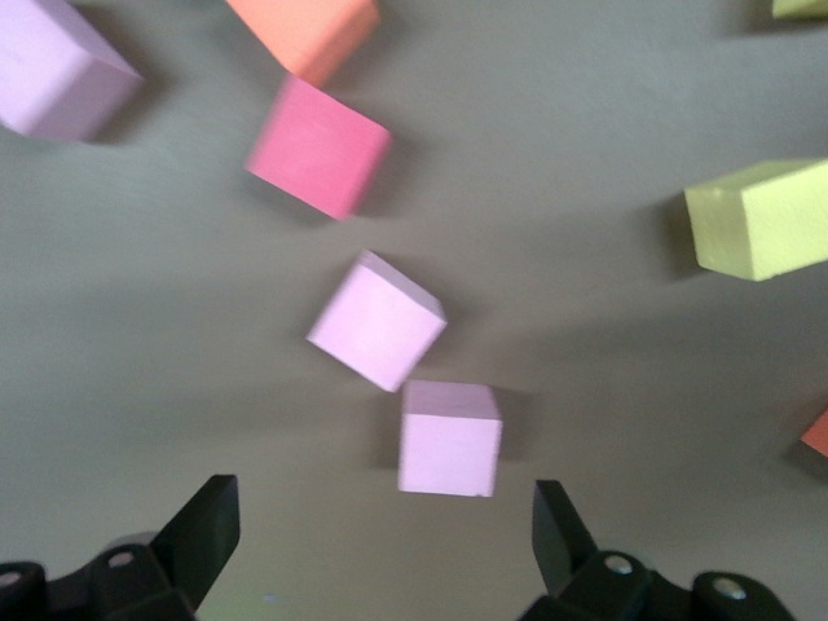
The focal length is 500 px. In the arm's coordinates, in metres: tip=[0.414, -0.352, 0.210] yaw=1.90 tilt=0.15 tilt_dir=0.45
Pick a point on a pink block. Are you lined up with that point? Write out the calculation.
Pink block: pixel (381, 322)
Where the gripper would land: (397, 355)
Offset right in the picture: about -0.010 m
Offset up in the picture: about 0.021 m
Picture right, in the arm's axes = (cos(yaw), sin(yaw)) = (cos(1.90), sin(1.90)) = (-0.323, 0.946)
Picture up, in the arm's axes = (-sin(yaw), cos(yaw)) = (-0.946, -0.323)
Move = offset right * picture right + offset up * picture up = -0.010 * (-0.323, 0.946) + 0.021 * (-0.946, -0.323) = (-0.017, -0.016) m
Target = tip + move = (0.414, -0.352) + (-0.017, -0.016) = (0.397, -0.368) m
Distance to move = sqrt((-0.017)^2 + (-0.016)^2) = 0.023 m
Lined up (within 0.02 m)? 0.023 >= 0.02, so no
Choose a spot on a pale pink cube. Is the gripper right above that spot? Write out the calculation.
Pale pink cube: pixel (453, 426)
Where the gripper would land: (397, 355)
Offset right in the picture: about 0.036 m
Offset up in the picture: about -0.050 m
Picture right, in the arm's axes = (cos(yaw), sin(yaw)) = (cos(1.90), sin(1.90)) = (-0.323, 0.946)
Picture up, in the arm's axes = (-sin(yaw), cos(yaw)) = (-0.946, -0.323)
Move = offset right * picture right + offset up * picture up = 0.036 * (-0.323, 0.946) + (-0.050) * (-0.946, -0.323) = (0.036, 0.050) m
Target = tip + move = (0.414, -0.352) + (0.036, 0.050) = (0.450, -0.302) m
Distance to move = sqrt(0.036^2 + 0.050^2) = 0.062 m
Lined up (within 0.02 m)? 0.062 >= 0.02, so no
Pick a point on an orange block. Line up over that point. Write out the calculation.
Orange block: pixel (312, 35)
Where the gripper would land: (397, 355)
Offset right in the picture: about -0.041 m
Offset up in the picture: about 0.183 m
Picture right, in the arm's axes = (cos(yaw), sin(yaw)) = (cos(1.90), sin(1.90)) = (-0.323, 0.946)
Picture up, in the arm's axes = (-sin(yaw), cos(yaw)) = (-0.946, -0.323)
Move = offset right * picture right + offset up * picture up = -0.041 * (-0.323, 0.946) + 0.183 * (-0.946, -0.323) = (-0.160, -0.098) m
Target = tip + move = (0.414, -0.352) + (-0.160, -0.098) = (0.254, -0.450) m
Distance to move = sqrt((-0.160)^2 + (-0.098)^2) = 0.188 m
Lined up before moving (within 0.02 m)? 0.188 >= 0.02, so no
